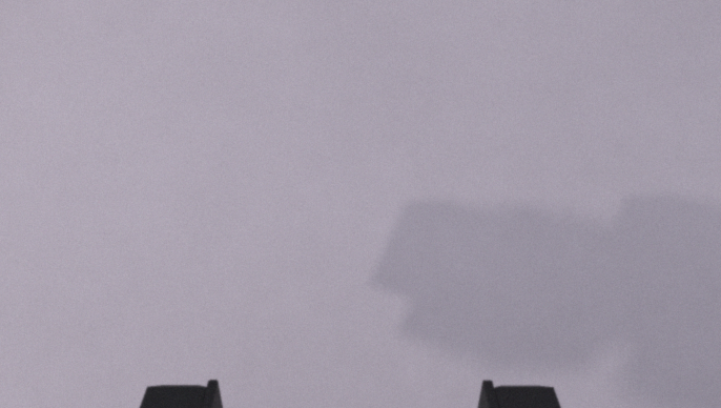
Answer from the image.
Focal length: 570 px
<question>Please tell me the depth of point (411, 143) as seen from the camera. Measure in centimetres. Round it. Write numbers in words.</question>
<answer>Seventeen centimetres.</answer>
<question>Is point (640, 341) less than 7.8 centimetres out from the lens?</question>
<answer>No.</answer>
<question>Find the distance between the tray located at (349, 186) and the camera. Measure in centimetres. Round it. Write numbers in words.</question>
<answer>Seventeen centimetres.</answer>
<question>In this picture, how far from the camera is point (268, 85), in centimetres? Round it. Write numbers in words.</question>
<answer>Seventeen centimetres.</answer>
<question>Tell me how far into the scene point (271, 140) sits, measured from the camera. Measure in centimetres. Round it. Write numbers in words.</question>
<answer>Seventeen centimetres.</answer>
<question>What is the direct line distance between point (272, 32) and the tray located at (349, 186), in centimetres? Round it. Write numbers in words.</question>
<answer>Five centimetres.</answer>
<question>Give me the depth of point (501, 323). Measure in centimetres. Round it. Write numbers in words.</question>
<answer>Sixteen centimetres.</answer>
